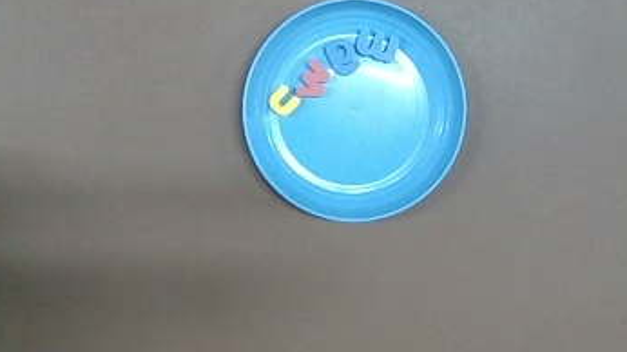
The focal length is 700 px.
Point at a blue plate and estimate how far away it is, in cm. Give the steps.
Location: (356, 91)
Endpoints: (243, 109), (464, 109)
Size in pixels = 464 - 243 = 221 px
Actual size ~ 19.5 cm
Depth = focal length * actual size / size in pixels = 700 * 19.5 / 221 = 61.8 cm
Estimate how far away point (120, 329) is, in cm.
66.4
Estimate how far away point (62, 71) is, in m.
0.645
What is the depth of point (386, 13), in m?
0.620
